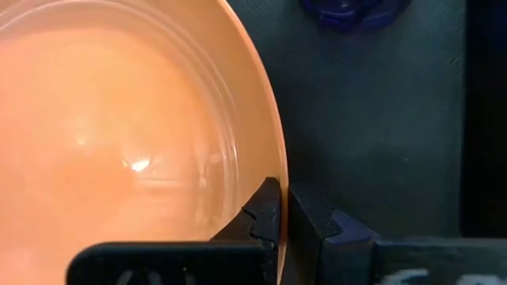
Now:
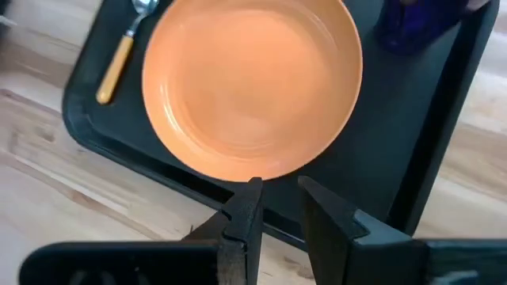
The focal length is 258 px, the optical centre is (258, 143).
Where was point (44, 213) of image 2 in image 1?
out of view
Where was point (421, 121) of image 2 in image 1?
[452, 163]
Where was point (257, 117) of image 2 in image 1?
hidden
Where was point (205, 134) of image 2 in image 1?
out of view
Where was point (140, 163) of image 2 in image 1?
out of view
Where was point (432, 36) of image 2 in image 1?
out of view
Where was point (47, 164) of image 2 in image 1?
out of view
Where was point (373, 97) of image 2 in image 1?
[338, 143]
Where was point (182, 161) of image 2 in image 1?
out of view
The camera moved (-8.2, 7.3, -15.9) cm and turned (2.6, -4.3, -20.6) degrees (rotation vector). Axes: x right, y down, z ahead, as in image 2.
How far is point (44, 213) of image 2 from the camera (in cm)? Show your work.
Match in image 1: out of view, so can't triangulate
Depth ~ 35.7 cm
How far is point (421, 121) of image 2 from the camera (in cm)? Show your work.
Match in image 1: (452, 163)
Lens distortion: small
Corrected for the turn = (452, 163) rotated by (-2.6, 4.3, 20.6) degrees = (463, 252)
Shift in y = 252 - 121 = 131 px
Pixels from centre = 252 - 143 = 109 px
Depth = (focal length * move down - pixels from centre * move ahead) / shift = (258 * 7.3 - 109 * (-15.9)) / 131 = (1883.4 - (-1733.1)) / 131 = 3616.5 / 131 = 27.6 cm
